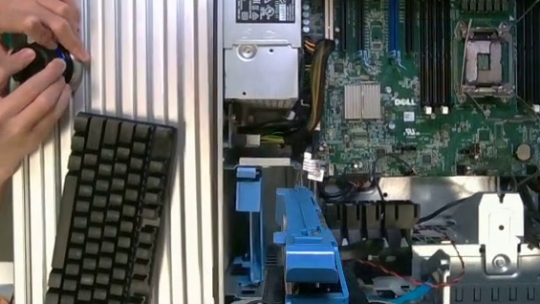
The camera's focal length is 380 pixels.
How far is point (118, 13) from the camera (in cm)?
48.6
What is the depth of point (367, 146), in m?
0.470
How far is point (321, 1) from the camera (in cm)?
46.5
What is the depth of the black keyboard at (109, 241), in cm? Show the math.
Physical span ≈ 12.2 cm
Edges: (57, 233), (156, 250)
Span in the image = sqrt((156 - 57)^2 + (250 - 233)^2) = 100 px
Depth = focal length * physical span / span in the image = 380 * 12.2 / 100 = 46.4 cm
